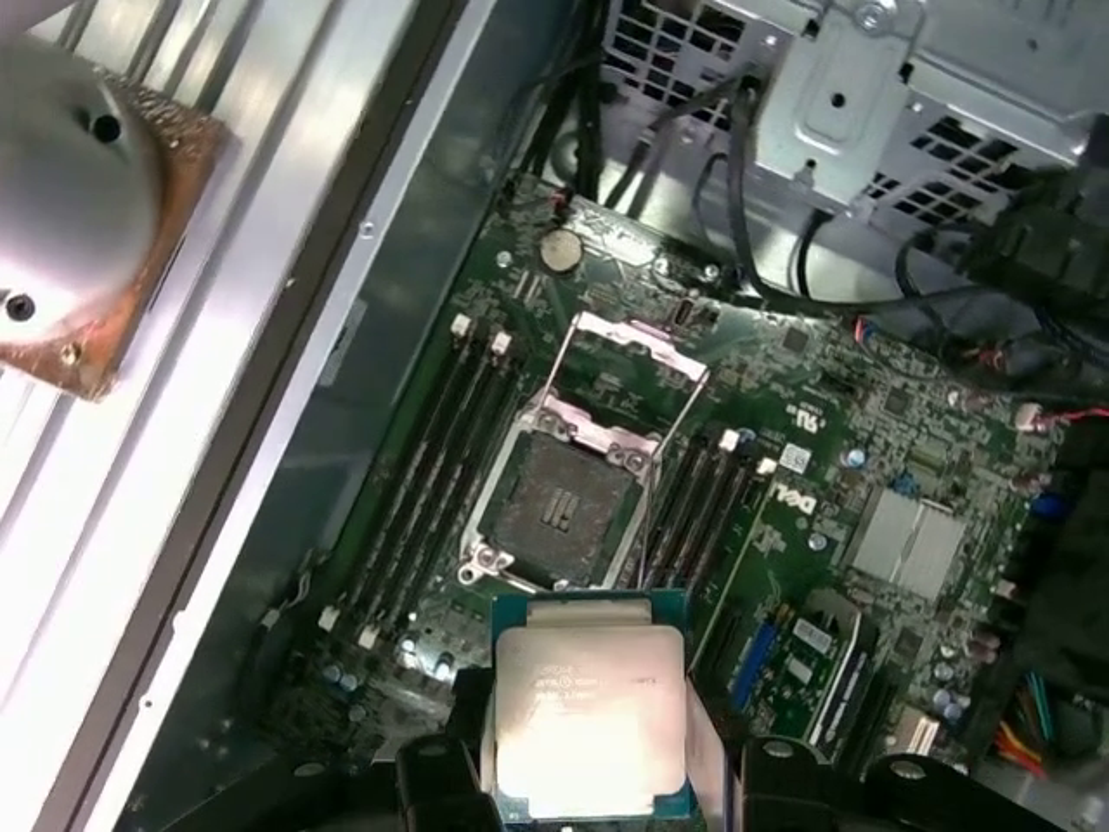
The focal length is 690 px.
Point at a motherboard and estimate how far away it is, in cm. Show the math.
Position in the image: (610, 425)
Opposite edges: (381, 448), (971, 704)
Span in pixels = √((971 − 381)² + (704 − 448)²) = 643 px
Actual span ≈ 30.8 cm
Distance = focal length × actual span / span in pixels = 690 × 30.8 / 643 = 33.1 cm
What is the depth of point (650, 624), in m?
0.154
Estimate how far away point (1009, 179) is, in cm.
28.4
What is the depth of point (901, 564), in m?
0.325
